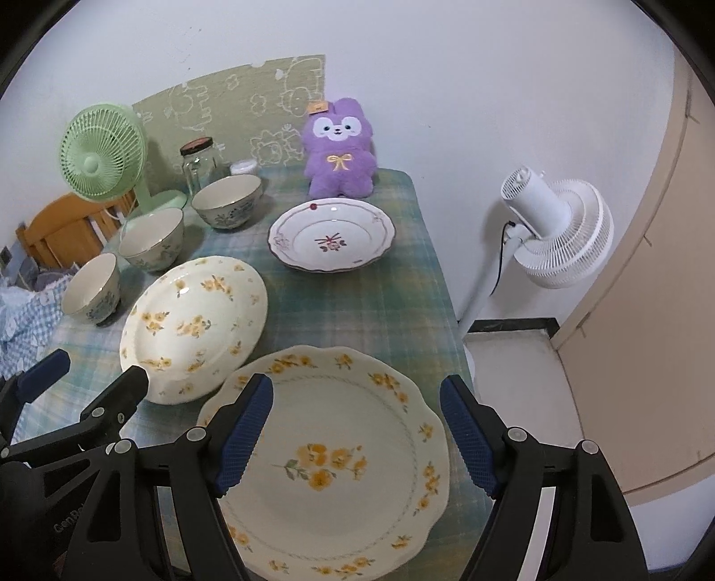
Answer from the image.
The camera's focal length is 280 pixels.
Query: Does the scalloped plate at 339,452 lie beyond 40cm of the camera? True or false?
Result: false
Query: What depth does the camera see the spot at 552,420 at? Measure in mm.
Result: 866mm
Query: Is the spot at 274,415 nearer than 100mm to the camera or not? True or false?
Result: false
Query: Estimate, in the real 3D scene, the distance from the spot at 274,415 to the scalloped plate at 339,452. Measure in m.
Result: 0.068m
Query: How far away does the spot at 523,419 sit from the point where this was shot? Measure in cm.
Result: 88.9cm
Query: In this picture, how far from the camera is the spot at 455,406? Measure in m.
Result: 0.089m
